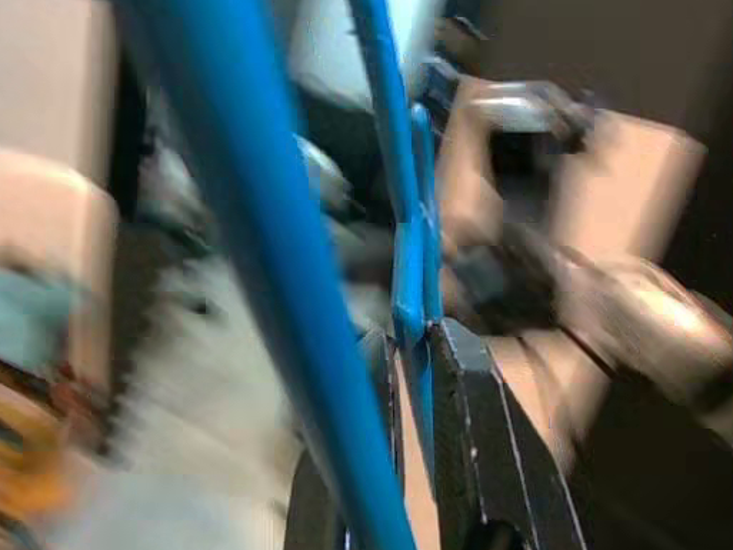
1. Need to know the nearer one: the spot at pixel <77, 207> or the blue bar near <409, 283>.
the blue bar near <409, 283>
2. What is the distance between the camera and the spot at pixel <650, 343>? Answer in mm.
319 mm
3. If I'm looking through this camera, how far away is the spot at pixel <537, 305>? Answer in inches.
13.1 in
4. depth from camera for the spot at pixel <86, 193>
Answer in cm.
85.1 cm
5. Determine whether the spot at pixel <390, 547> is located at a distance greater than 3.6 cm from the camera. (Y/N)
Y
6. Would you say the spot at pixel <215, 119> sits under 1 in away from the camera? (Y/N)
N
